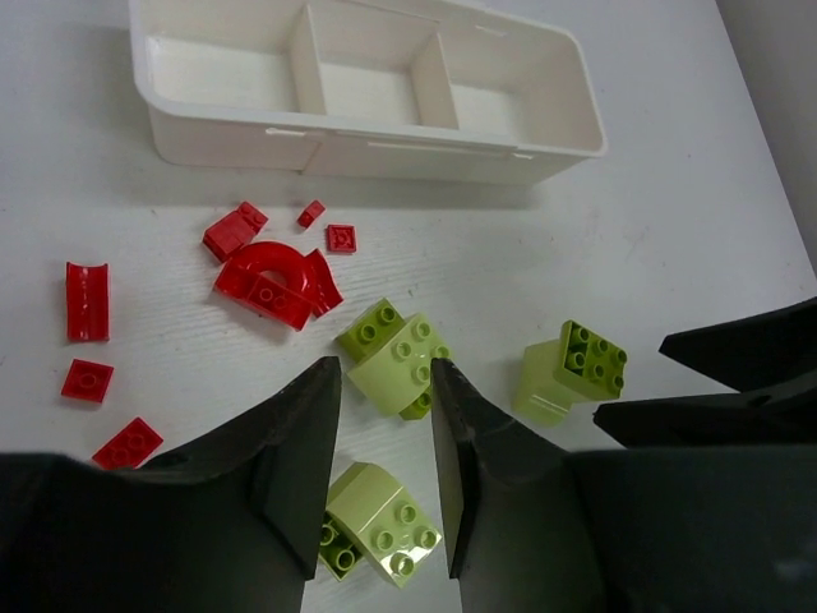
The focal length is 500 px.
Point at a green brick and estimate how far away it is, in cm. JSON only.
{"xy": [378, 325], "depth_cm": 27.3}
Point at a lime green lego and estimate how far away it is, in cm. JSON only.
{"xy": [370, 507], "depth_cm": 23.2}
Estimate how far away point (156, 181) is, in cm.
25.3
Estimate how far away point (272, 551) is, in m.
0.079
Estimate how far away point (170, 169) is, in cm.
25.8
